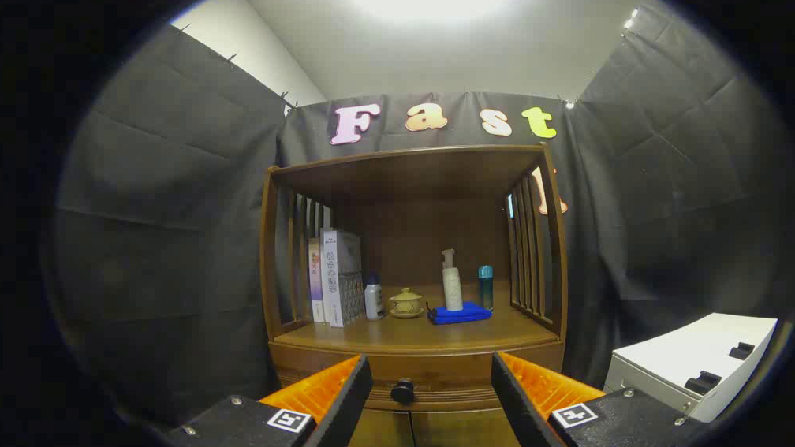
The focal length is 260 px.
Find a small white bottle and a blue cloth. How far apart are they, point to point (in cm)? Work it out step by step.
Small white bottle: at (372, 291), depth: about 62.5 cm
Blue cloth: at (473, 313), depth: about 58.4 cm
Offset across the image: about 25.0 cm
Depth offset = 62.5 - 58.4 = 4.1 cm
Distance = sqrt(offset across the image^2 + depth offset^2) = sqrt(25.0^2 + 4.1^2) = 25.3 cm
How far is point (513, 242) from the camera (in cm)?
71.6
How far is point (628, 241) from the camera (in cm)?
90.0
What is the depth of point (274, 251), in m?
0.454
